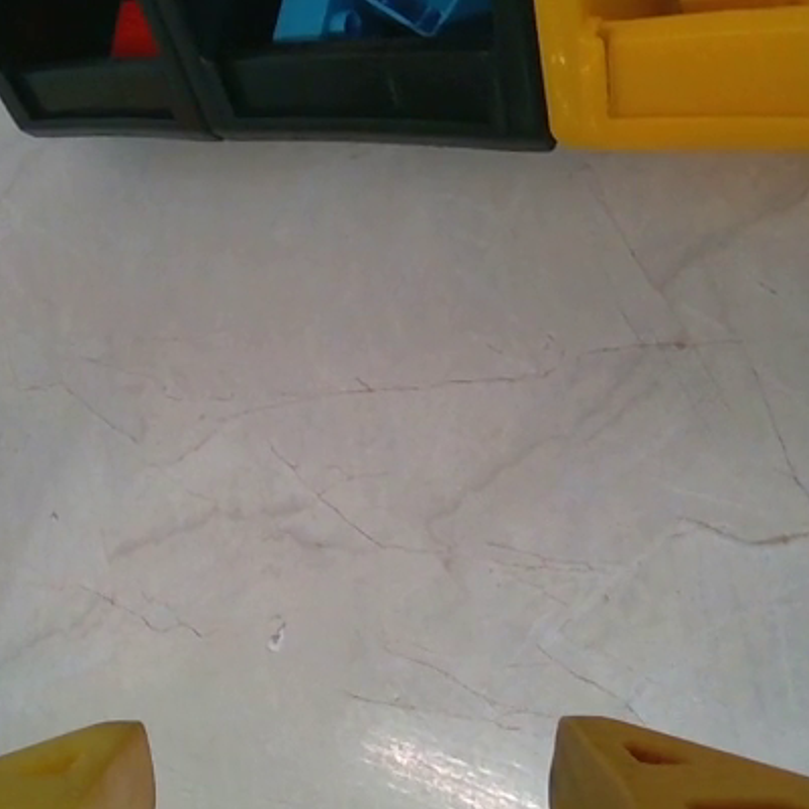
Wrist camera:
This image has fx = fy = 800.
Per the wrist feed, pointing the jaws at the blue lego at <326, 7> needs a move up.
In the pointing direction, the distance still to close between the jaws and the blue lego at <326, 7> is 8 in.
